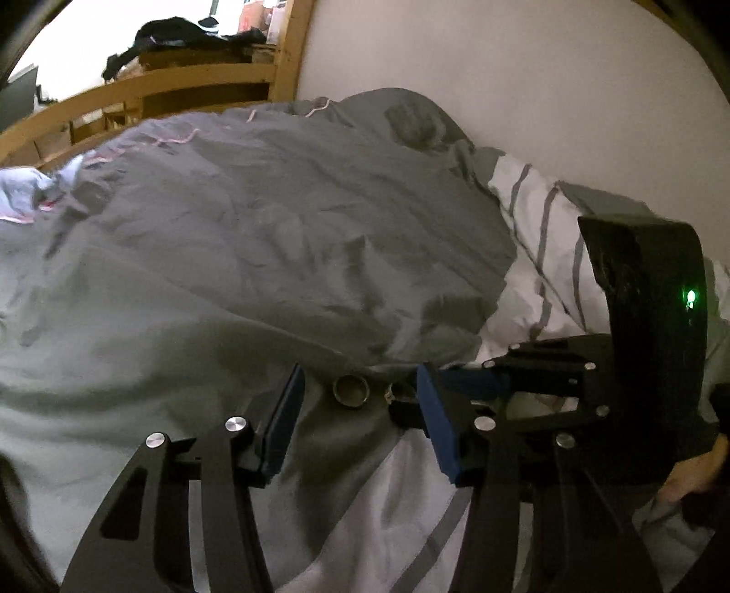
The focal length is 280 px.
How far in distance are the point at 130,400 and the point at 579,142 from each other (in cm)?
86.4

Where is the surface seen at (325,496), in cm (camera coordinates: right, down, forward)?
(-1.6, 8.6, 10.3)

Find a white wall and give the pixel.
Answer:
(502, 68)

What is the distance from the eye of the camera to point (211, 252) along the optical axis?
184 mm

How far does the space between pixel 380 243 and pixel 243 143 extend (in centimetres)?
29.0

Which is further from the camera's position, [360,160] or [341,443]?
[360,160]

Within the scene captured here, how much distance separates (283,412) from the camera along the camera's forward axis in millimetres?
88

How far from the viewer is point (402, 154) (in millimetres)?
325

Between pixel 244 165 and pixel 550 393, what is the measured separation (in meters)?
0.383

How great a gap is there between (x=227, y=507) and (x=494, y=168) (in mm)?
454

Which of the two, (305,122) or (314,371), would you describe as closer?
(314,371)

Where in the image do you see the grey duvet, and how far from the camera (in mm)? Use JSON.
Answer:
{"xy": [227, 255], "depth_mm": 187}

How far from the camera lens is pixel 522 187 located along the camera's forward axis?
1.009ft

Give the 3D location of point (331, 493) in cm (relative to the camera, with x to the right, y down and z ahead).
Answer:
(-1.4, 8.5, 10.5)

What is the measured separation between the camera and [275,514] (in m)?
0.091

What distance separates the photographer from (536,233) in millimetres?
284

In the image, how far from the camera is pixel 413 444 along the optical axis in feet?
0.434

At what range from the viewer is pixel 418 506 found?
0.344 ft
